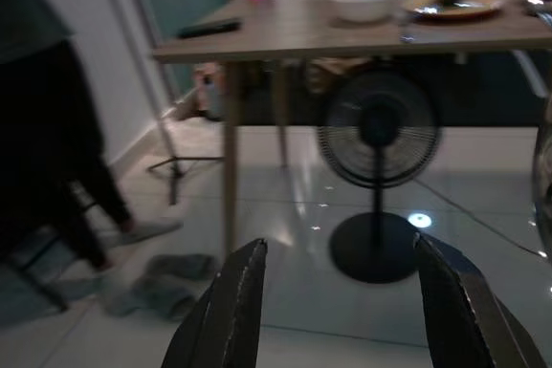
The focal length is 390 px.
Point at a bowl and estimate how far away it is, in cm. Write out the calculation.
Pixel: (373, 3)
Opposite edges: (334, 7), (397, 2)
Apparent size = sqrt((397 - 334)^2 + (7 - 2)^2) = 63 px
Physical size: about 13.7 cm
Depth = focal length * physical size / apparent size = 390 * 13.7 / 63 = 84.8 cm
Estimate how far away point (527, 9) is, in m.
0.787
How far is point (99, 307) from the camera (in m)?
1.156
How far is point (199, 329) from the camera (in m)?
0.073
